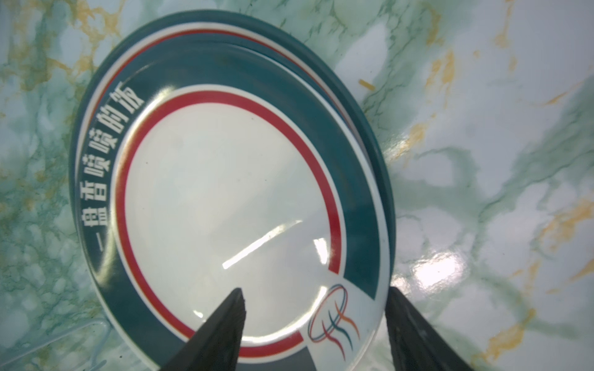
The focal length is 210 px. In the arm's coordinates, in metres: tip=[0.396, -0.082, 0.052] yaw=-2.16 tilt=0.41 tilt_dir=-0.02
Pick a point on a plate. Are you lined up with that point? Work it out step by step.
Plate: pixel (227, 165)
Going straight down, the gripper lands at: (319, 275)
Gap right in the picture: about -0.055 m
Gap up in the picture: about 0.055 m
Picture right, in the arm's axes = (cos(yaw), sin(yaw)) = (cos(-2.16), sin(-2.16)) = (-0.556, -0.831)
Picture up, in the arm's axes = (-sin(yaw), cos(yaw)) = (0.831, -0.556)
Move = gap right * picture right + gap up * picture up = -0.055 * (-0.556, -0.831) + 0.055 * (0.831, -0.556) = (0.076, 0.015) m
Goal = tip + move = (0.396, -0.082) + (0.076, 0.015) = (0.472, -0.067) m
Length of the move = sqrt(0.076^2 + 0.015^2) = 0.077 m
Lined up (within 0.02 m)? 0.077 >= 0.02, so no
